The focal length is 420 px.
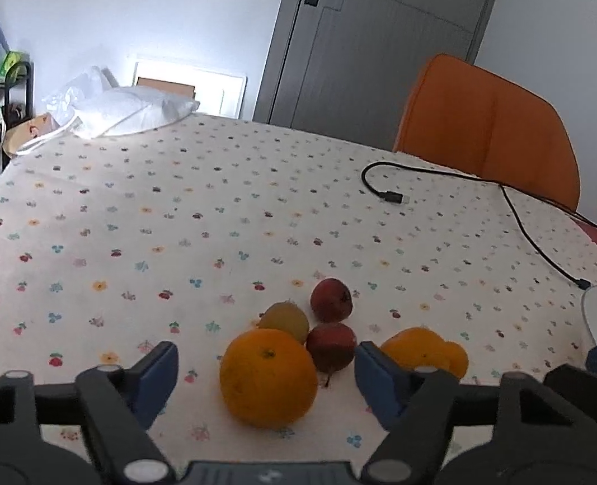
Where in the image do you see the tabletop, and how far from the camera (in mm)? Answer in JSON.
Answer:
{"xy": [140, 224], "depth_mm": 264}

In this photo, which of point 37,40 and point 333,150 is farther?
point 37,40

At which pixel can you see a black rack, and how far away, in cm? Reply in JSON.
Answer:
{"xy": [29, 89], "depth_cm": 143.8}

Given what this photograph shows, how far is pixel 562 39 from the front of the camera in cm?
110.4

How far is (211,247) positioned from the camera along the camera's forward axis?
265 millimetres

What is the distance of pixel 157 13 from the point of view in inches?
54.68

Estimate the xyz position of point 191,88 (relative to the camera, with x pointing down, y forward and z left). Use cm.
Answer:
(-61.7, 154.5, 42.1)

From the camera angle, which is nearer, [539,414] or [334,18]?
[539,414]

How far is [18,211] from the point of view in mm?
235

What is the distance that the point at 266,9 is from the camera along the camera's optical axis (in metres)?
1.450

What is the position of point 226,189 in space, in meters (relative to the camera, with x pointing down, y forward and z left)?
(-0.044, 0.335, 0.058)

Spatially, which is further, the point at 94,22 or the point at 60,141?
the point at 94,22

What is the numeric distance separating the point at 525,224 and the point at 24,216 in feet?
1.760

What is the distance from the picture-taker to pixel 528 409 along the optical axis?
0.260 ft

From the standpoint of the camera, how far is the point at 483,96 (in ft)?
2.471

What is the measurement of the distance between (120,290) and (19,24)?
1.778 metres

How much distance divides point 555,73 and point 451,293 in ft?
4.296

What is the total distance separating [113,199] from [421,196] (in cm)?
31.5

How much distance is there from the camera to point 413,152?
2.260ft

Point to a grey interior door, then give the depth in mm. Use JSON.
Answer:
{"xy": [391, 6], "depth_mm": 1478}

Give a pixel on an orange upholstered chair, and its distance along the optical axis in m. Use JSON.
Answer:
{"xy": [492, 123], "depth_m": 0.780}
